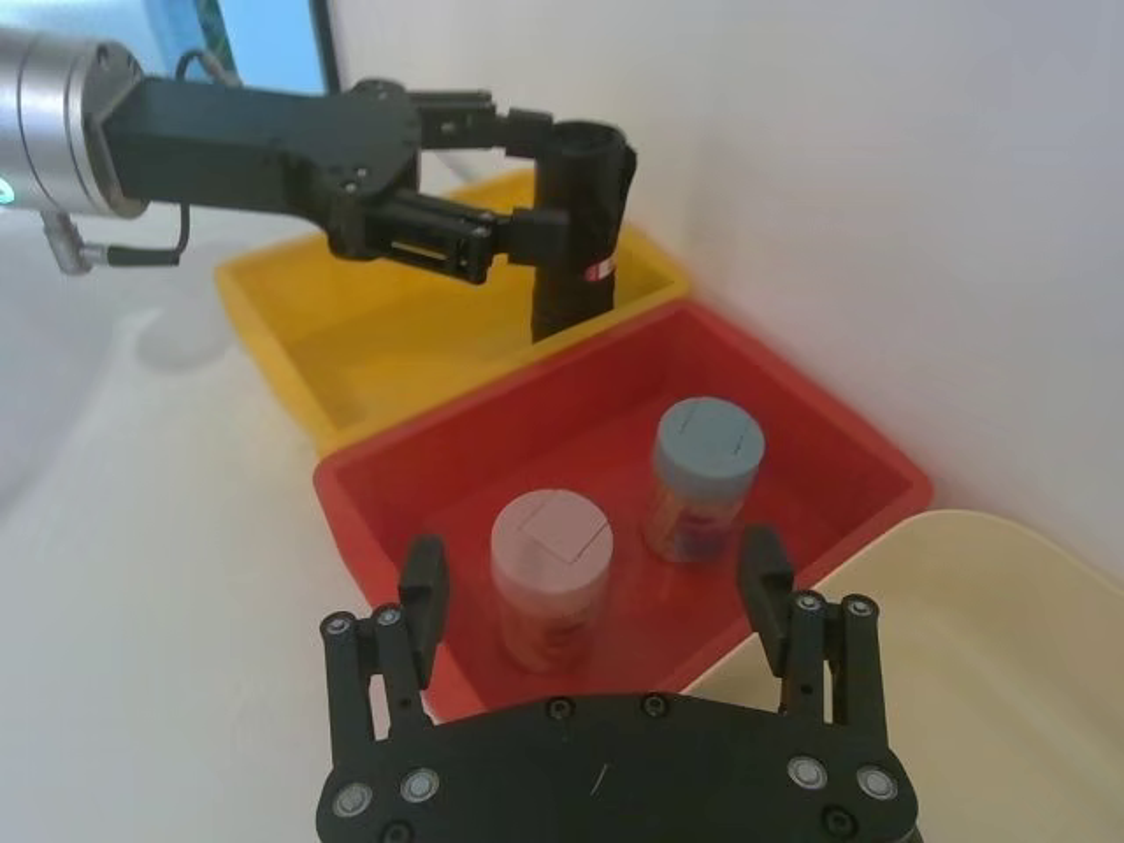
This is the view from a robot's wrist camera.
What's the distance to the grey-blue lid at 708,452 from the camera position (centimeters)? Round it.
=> The grey-blue lid at 708,452 sits about 31 centimeters away.
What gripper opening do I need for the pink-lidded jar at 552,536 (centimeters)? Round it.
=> The pink-lidded jar at 552,536: about 4 centimeters.
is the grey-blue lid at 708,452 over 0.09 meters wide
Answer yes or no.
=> no
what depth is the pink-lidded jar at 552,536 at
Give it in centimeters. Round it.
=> Its depth is about 28 centimeters.
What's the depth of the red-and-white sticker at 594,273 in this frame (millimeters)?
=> It's roughly 387 millimeters from the lens.
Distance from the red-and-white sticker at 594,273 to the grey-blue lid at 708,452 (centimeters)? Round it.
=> roughly 13 centimeters
